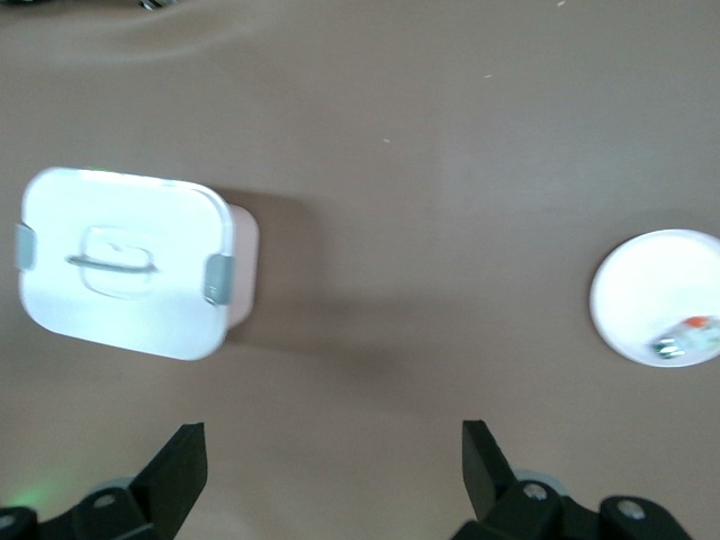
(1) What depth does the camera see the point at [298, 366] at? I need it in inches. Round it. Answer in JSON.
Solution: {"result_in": 28}
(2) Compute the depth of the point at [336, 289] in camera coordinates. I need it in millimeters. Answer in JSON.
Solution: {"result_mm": 695}
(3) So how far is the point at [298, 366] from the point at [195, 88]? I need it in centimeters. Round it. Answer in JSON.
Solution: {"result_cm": 49}
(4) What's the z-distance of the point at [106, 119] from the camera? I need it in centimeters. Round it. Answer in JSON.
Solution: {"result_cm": 76}
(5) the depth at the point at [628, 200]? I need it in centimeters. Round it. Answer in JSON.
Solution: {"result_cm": 59}
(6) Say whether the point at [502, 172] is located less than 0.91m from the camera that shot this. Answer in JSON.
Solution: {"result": true}
